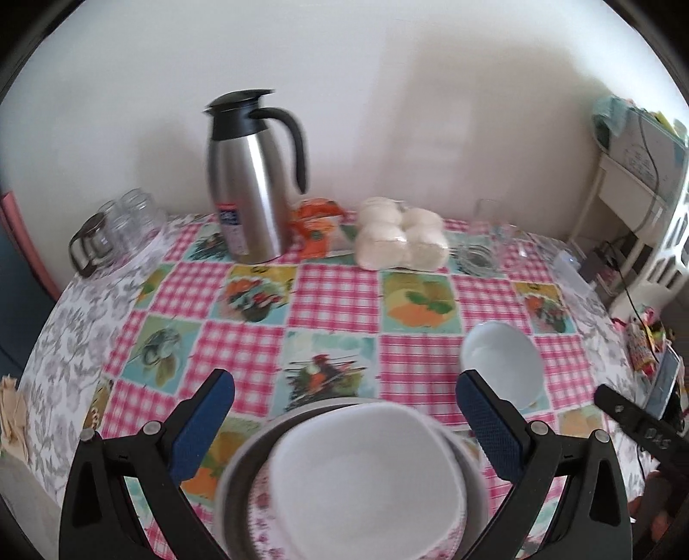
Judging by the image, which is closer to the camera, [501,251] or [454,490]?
[454,490]

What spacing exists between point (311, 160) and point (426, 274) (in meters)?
0.321

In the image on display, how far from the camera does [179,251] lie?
17.70 inches

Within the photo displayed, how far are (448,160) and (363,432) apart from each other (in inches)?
20.54

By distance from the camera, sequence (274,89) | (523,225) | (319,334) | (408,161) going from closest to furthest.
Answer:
(319,334)
(274,89)
(408,161)
(523,225)

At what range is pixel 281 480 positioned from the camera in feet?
0.411

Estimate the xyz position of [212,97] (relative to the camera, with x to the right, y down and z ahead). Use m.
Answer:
(-0.261, -0.397, 0.367)

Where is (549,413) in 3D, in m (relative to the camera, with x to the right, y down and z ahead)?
(0.273, 0.155, 0.245)

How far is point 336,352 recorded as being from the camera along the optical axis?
0.319 metres

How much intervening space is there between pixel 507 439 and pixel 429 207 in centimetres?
56.6

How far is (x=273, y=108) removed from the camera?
0.274m

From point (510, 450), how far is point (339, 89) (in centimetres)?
53.2

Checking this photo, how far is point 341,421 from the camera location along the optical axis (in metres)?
0.159

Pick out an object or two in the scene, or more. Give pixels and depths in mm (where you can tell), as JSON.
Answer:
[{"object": "floral plate", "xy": [262, 504], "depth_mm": 159}, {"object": "steel thermos jug", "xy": [249, 181], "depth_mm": 327}, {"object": "white bowl", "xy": [366, 478]}, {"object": "metal basin", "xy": [239, 469], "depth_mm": 170}, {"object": "small teapot", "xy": [96, 241]}, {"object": "orange packet", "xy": [316, 224], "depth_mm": 423}]

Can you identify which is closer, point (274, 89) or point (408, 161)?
point (274, 89)

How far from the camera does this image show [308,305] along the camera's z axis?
1.195 feet

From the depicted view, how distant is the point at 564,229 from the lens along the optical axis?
1.744 feet

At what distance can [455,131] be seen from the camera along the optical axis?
16.37 inches
